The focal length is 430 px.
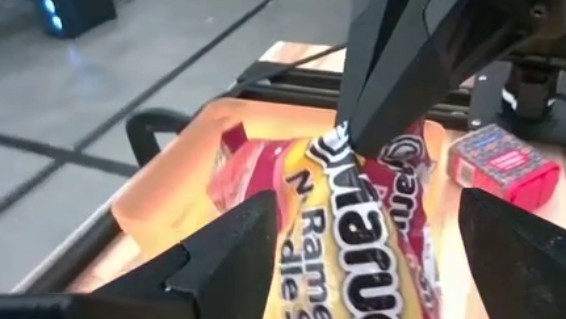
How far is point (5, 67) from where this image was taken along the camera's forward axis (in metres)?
3.035

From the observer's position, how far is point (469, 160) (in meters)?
0.389

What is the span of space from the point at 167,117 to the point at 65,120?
2.135 m

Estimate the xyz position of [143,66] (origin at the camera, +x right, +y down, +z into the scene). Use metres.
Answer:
(-0.871, -0.594, 2.783)

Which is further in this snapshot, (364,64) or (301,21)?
(301,21)

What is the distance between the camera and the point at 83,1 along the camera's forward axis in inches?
130.12

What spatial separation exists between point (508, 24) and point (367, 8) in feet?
0.154

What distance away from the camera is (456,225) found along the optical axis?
38.2 cm

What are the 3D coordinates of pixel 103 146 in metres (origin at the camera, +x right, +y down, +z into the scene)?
(-0.847, -0.067, 2.137)

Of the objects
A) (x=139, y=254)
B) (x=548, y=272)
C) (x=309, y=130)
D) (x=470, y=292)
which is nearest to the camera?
(x=548, y=272)

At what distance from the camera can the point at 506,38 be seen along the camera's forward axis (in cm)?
12.7

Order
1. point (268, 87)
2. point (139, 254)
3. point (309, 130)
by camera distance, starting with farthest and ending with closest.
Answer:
1. point (268, 87)
2. point (309, 130)
3. point (139, 254)

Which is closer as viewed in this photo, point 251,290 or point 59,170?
point 251,290

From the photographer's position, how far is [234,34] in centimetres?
300.3

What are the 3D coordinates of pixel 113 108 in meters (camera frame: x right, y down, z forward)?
(-0.912, -0.283, 2.424)

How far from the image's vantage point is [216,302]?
67 mm

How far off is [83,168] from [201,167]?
5.729 feet

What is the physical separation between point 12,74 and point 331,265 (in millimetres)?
3368

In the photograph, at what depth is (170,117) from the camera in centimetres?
51.7

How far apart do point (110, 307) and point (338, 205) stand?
0.245 feet

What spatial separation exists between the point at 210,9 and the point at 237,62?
1038 millimetres

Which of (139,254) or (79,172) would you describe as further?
(79,172)

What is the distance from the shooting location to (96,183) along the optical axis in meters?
1.928
